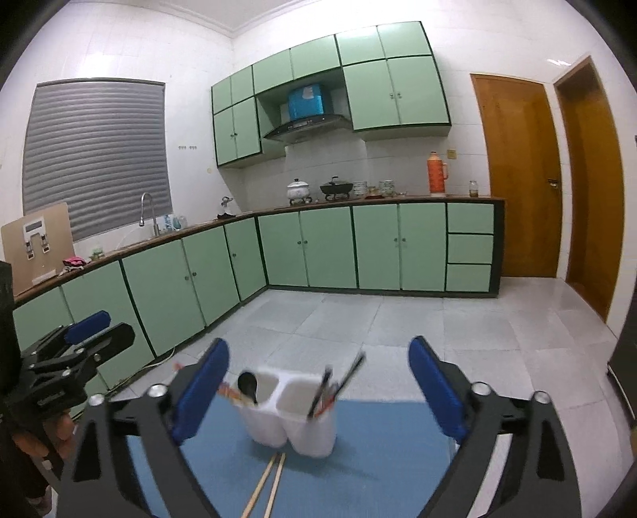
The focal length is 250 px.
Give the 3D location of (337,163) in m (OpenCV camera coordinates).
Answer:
(0.186, -1.086, 2.282)

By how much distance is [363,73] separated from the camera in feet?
4.832

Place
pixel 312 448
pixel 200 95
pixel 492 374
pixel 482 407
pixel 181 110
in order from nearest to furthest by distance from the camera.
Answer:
1. pixel 482 407
2. pixel 312 448
3. pixel 492 374
4. pixel 181 110
5. pixel 200 95

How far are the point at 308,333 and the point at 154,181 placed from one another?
6.020ft

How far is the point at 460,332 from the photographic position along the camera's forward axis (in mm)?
1302

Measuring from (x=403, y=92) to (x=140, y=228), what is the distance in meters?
2.373

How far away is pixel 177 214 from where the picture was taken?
77.16 inches

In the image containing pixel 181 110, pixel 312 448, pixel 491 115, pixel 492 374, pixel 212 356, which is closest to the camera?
pixel 212 356

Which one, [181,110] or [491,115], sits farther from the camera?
[181,110]

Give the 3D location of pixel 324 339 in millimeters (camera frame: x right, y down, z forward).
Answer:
(39, 425, 1489)

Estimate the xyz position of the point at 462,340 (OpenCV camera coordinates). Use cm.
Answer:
(85.4, 41.0, 122.4)

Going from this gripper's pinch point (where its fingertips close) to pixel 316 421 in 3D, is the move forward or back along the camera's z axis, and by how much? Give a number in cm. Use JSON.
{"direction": "forward", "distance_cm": 12.4}

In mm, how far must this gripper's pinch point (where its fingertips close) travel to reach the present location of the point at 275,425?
254

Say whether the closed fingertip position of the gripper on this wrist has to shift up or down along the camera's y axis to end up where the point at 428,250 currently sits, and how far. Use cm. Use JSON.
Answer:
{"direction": "up", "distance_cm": 19.2}

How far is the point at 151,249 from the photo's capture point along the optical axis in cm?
127.8

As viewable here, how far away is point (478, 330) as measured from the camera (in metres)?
1.275

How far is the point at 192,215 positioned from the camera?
2.131m

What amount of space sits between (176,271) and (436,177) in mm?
1956

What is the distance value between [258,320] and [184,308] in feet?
1.920

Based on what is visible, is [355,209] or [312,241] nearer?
[355,209]

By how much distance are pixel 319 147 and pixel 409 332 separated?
1949 millimetres

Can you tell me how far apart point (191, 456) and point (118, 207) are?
1949 mm

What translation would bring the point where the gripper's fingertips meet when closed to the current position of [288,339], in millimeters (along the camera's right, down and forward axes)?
(-199, 405, 1411)

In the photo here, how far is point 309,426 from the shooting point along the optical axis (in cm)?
25.6

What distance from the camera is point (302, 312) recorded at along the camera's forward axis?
6.166 feet

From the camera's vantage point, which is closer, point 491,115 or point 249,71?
point 491,115

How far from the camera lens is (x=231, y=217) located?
2.011 m
